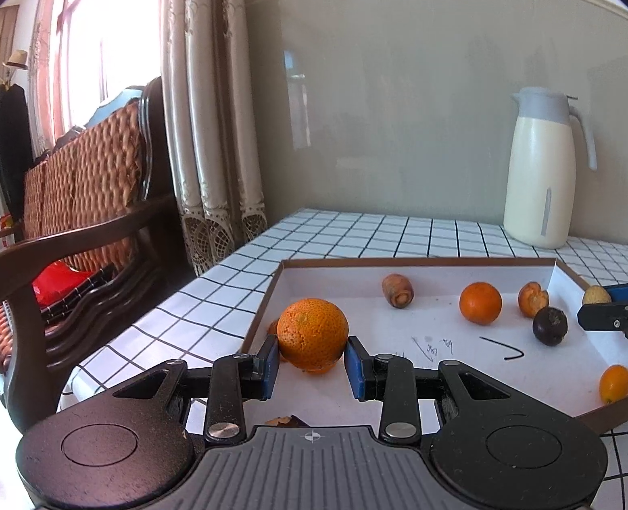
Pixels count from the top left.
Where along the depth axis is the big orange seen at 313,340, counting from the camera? 13.7 cm
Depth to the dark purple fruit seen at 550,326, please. 20.7 cm
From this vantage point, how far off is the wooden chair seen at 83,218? 79.0 cm
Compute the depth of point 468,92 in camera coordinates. 46.4 cm
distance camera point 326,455 5.2 cm
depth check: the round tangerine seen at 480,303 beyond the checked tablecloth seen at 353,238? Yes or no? No
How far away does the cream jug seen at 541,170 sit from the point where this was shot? 36.8 cm
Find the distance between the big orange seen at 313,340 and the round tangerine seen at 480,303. 18.5 cm
